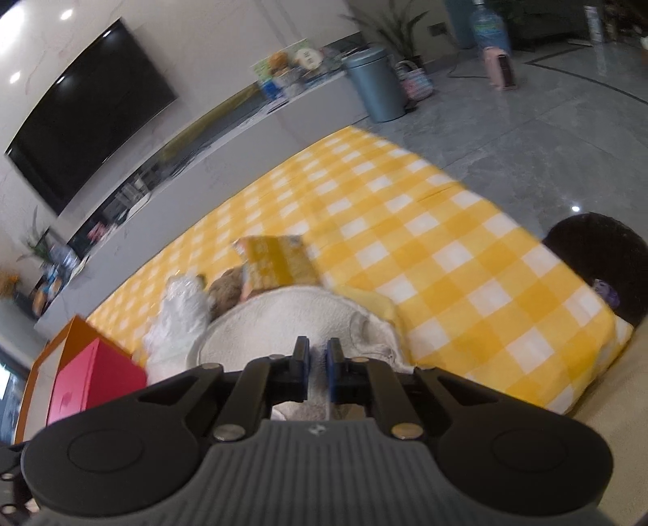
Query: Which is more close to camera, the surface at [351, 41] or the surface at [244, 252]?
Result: the surface at [244, 252]
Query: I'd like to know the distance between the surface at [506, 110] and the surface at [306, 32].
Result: 1.252 m
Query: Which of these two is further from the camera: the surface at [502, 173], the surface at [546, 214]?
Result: the surface at [502, 173]
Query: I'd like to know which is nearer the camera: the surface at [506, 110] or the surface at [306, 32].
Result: the surface at [506, 110]
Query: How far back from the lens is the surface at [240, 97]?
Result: 1.606 m
